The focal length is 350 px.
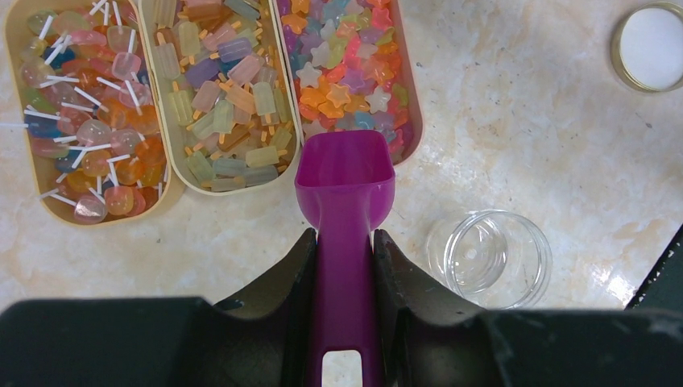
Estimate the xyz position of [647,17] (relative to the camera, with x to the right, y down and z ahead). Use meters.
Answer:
(0.293, -0.172, 0.337)

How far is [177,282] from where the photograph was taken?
30.9 cm

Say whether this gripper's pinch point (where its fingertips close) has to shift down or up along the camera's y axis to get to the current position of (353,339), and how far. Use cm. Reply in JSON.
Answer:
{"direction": "down", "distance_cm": 2.6}

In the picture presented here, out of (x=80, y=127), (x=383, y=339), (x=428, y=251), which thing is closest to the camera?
(x=383, y=339)

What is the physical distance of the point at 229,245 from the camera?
1.025ft

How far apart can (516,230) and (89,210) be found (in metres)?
0.370

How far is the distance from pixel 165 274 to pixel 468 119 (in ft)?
1.021

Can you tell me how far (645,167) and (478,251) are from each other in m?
0.189

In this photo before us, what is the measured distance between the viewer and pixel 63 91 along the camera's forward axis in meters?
0.269

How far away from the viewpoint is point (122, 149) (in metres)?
0.271

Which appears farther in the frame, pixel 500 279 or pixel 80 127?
pixel 500 279

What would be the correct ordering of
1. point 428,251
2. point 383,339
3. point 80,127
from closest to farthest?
point 383,339 < point 80,127 < point 428,251

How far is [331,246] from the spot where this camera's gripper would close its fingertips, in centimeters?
1.2

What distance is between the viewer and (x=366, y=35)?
29.5cm

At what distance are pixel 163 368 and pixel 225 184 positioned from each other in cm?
26.7

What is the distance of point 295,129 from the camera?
0.288 m

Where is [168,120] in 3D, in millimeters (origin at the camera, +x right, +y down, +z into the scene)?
(-139, -57, 270)

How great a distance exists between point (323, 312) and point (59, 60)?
0.303m

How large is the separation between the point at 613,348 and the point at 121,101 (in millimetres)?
323

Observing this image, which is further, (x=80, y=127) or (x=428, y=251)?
(x=428, y=251)

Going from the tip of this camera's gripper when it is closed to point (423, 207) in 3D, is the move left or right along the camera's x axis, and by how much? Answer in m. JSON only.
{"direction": "right", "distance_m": 0.071}

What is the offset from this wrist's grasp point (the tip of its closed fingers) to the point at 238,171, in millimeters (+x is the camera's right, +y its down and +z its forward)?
(-90, -38, 138)

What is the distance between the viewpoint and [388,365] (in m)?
0.089

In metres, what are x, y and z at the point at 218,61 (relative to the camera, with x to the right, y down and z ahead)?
(-0.107, -0.110, 0.288)

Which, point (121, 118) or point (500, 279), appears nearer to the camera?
point (121, 118)

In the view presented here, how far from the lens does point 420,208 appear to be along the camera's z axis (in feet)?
1.064

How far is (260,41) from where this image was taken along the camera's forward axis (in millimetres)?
298
